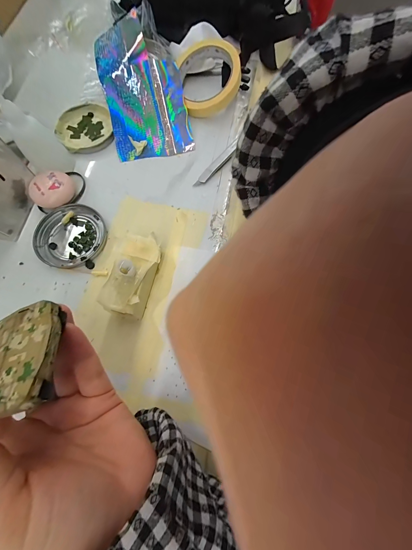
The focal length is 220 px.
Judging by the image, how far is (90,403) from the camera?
144mm

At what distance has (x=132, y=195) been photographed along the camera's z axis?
277 millimetres

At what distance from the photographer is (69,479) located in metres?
0.106

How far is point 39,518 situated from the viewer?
0.091 meters

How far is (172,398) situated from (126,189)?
0.247 metres

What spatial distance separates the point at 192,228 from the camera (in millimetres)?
264

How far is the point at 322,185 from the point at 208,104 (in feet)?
1.011

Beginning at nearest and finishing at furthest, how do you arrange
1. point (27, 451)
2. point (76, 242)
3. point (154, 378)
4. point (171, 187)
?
point (27, 451)
point (154, 378)
point (76, 242)
point (171, 187)

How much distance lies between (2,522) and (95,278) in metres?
0.190

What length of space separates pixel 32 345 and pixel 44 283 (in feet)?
0.577

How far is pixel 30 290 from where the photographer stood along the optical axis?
241 mm

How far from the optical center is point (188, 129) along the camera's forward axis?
1.001 ft

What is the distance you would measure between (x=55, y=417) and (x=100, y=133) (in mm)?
340

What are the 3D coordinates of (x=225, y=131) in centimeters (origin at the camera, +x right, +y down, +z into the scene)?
(2.8, -20.6, 31.6)

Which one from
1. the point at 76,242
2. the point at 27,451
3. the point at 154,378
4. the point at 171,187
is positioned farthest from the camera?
the point at 171,187

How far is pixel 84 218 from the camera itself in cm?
26.6

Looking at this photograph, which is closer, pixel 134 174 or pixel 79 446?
pixel 79 446

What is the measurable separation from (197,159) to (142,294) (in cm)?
20.4

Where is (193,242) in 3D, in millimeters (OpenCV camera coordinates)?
(-14, -39, 258)

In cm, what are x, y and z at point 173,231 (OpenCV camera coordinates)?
(-3.9, -5.1, 26.2)

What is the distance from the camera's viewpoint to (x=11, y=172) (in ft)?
0.820

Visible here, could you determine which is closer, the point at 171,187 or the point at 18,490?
the point at 18,490
